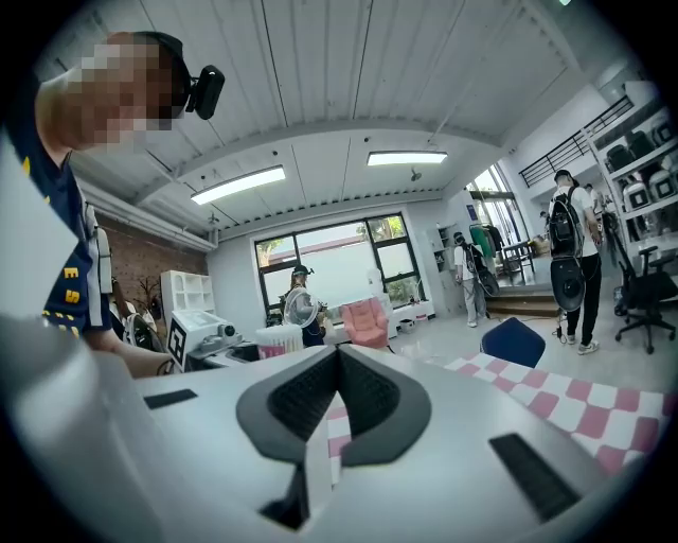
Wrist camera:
### between point (377, 315) and point (325, 259) which is further from camera
Tell me briefly.
Point (325, 259), by depth.

### Point (243, 292) — depth? Tell me briefly.
I'd say 3.07 meters.

### What depth does the camera see point (253, 189) at? Tell me briefly.
I'd estimate 2.23 meters.

### Guess how far point (410, 349) is from the lens. Tell me briefly.
Roughly 2.16 meters from the viewpoint.

